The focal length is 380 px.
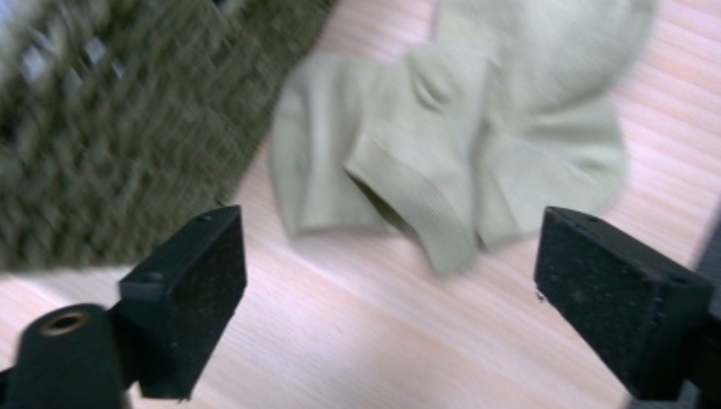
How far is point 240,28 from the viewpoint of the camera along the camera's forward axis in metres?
0.135

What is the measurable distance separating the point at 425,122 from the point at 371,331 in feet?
0.335

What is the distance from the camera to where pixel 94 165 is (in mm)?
106

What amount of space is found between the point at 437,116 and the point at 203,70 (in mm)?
104

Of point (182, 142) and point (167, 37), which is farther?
point (182, 142)

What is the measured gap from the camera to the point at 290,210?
18.3cm

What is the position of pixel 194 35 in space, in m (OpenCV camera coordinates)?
(-0.052, -0.053, 0.116)

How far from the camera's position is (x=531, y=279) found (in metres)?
0.172

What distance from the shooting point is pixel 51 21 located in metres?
0.077

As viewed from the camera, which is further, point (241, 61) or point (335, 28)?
point (335, 28)

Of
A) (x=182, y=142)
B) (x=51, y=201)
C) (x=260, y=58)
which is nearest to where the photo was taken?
(x=51, y=201)

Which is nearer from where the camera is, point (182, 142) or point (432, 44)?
point (182, 142)

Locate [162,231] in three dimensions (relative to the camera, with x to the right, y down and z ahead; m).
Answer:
(-0.081, 0.011, 0.154)

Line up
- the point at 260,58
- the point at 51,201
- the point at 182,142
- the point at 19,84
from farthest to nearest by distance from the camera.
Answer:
1. the point at 260,58
2. the point at 182,142
3. the point at 51,201
4. the point at 19,84

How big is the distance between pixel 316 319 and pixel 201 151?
0.092 m

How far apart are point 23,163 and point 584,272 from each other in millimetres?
127

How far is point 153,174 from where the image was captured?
0.130 metres

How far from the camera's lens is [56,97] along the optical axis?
0.281ft

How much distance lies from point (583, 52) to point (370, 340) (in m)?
0.168

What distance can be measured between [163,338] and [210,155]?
4.31 inches

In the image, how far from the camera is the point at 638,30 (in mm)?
175

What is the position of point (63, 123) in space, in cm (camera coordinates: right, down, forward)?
(-7.3, -2.0, 9.1)

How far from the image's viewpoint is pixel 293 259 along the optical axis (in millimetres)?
182
